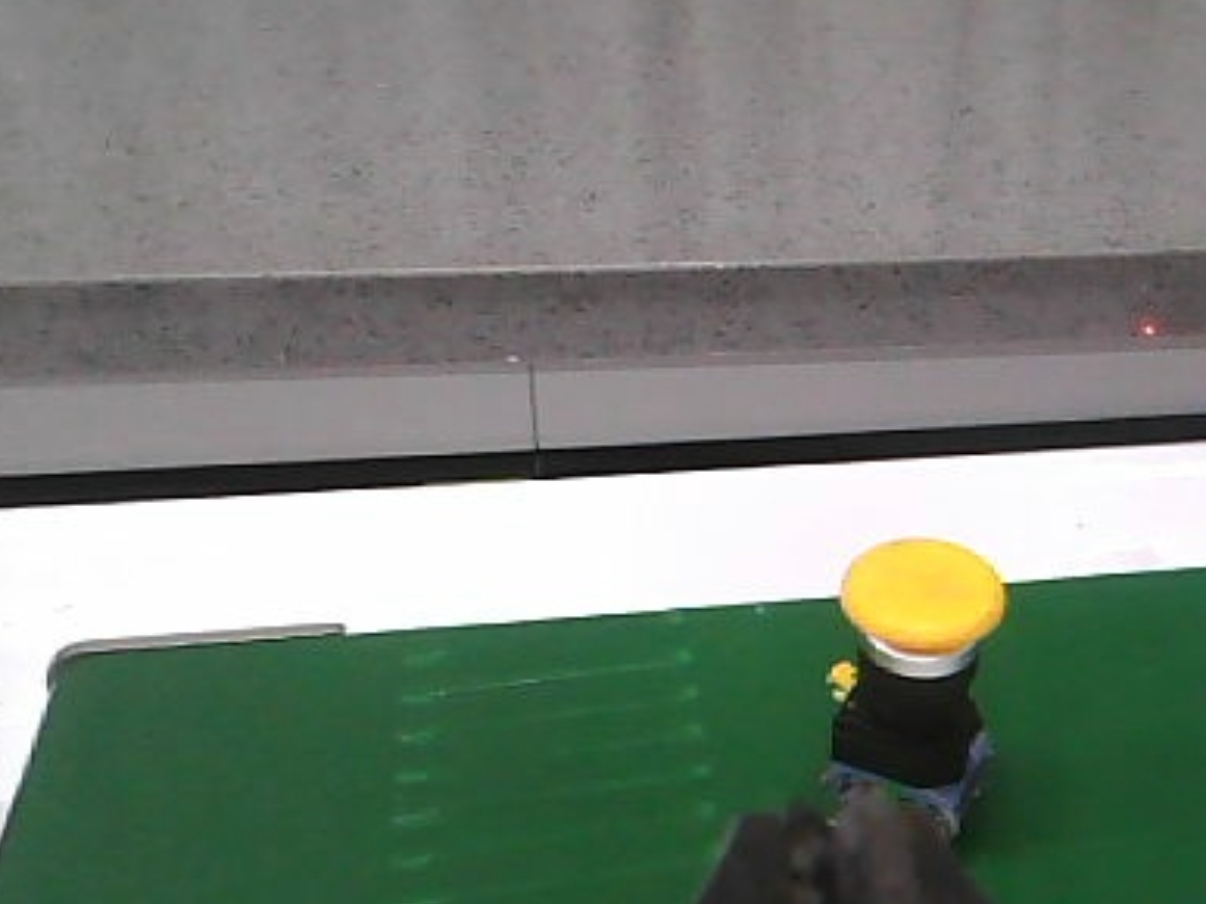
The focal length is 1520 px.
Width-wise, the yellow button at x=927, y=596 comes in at 0.037 metres.
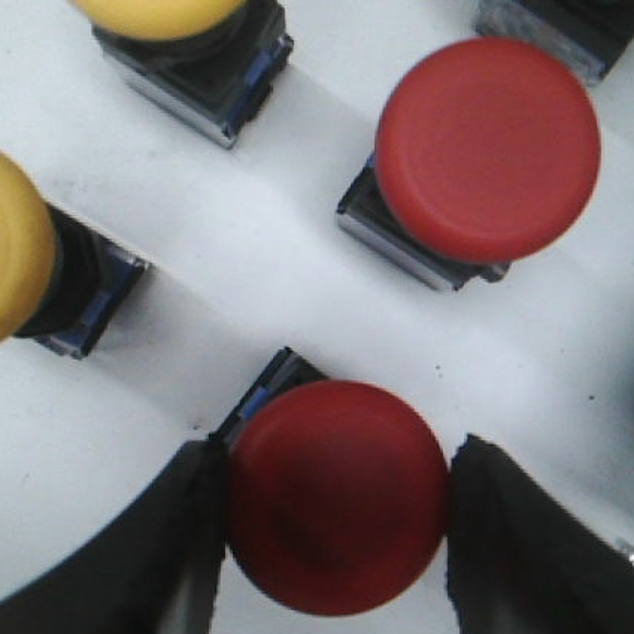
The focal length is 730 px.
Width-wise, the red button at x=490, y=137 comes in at 0.038 metres.
